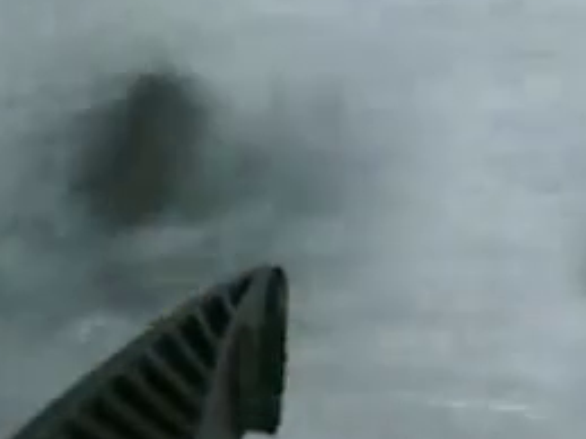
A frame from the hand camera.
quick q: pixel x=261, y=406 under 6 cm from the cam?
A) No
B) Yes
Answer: A
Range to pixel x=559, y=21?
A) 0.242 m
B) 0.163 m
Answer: A
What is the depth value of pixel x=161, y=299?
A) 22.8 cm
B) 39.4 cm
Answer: A
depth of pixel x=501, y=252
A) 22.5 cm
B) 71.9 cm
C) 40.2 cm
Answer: A
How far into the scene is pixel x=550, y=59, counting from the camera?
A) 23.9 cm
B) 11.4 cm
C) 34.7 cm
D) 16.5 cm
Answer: A
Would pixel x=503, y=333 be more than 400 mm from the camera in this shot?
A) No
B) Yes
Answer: A
